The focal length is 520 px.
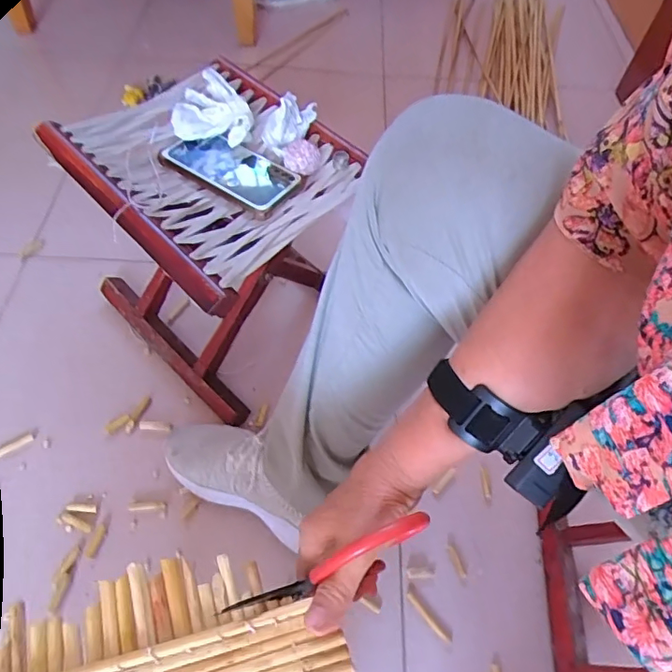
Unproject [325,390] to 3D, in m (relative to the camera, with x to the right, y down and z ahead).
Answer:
(-0.010, 0.053, 0.504)

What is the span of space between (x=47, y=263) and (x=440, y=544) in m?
0.750

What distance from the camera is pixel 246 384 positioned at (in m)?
0.767

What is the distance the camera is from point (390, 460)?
0.345 m

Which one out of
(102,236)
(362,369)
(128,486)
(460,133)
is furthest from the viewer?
(102,236)

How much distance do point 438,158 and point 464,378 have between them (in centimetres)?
15.8

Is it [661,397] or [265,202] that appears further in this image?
[265,202]

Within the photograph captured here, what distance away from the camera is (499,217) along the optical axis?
1.179ft

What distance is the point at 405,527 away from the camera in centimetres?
32.3

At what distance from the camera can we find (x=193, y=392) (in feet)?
2.473

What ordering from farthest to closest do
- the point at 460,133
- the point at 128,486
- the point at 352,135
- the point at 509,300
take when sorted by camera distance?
the point at 352,135, the point at 128,486, the point at 460,133, the point at 509,300

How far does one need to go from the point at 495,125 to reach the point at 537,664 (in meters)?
0.580

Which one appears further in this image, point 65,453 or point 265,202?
point 65,453

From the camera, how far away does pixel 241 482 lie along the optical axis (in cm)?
60.7

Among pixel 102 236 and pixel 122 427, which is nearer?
pixel 122 427

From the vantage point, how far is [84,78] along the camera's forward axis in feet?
3.910

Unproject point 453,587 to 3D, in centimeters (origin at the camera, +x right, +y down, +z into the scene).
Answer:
(14.5, 31.0, 64.8)

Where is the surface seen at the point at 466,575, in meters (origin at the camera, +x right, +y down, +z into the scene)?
(0.163, 0.299, 0.655)

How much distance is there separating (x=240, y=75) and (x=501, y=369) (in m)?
0.561

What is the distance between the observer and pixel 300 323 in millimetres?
965

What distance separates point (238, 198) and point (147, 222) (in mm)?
101

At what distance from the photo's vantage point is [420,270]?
1.307 feet

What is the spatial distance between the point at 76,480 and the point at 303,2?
4.713 ft
